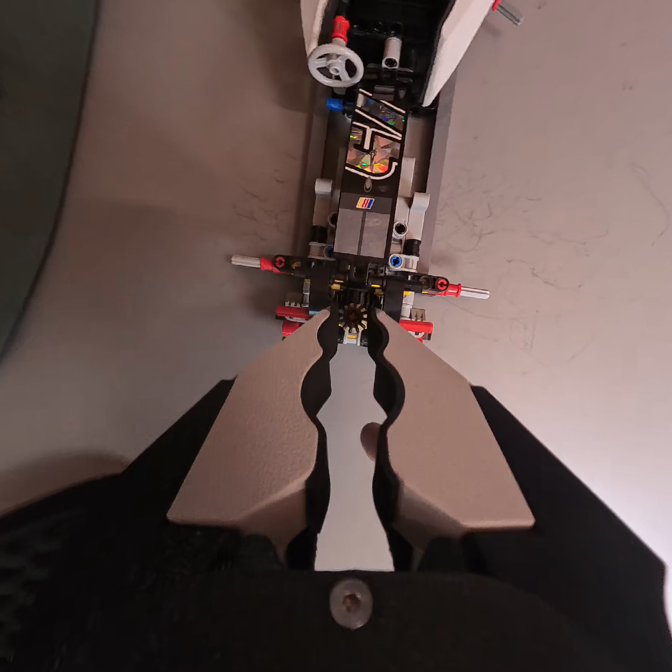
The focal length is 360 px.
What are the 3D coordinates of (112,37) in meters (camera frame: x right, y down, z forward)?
(-0.121, -0.162, 0.213)

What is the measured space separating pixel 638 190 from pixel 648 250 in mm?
34

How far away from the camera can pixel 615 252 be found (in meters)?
0.200

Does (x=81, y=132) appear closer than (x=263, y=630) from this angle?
No

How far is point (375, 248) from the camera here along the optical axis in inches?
5.96

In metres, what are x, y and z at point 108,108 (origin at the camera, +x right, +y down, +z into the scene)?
(-0.124, -0.125, 0.214)

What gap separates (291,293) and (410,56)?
12.2 centimetres

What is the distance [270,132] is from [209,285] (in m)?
0.092

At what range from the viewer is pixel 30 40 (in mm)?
193

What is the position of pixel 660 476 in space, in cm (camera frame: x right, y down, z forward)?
(19.1, 8.3, 20.1)

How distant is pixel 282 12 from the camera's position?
208 millimetres

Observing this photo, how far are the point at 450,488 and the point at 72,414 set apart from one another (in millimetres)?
230

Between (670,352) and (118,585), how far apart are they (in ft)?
0.884

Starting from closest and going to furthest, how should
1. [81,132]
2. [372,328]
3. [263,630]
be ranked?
1. [263,630]
2. [372,328]
3. [81,132]

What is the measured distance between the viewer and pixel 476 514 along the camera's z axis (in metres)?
0.062

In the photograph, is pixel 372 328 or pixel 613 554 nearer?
pixel 613 554

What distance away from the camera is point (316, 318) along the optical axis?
0.408 ft

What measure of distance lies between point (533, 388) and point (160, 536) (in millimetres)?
203

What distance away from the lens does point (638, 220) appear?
199mm

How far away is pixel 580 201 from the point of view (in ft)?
0.659

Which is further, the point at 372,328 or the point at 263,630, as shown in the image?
the point at 372,328

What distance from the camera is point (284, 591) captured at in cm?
5.0

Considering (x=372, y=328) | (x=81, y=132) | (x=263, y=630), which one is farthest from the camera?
(x=81, y=132)
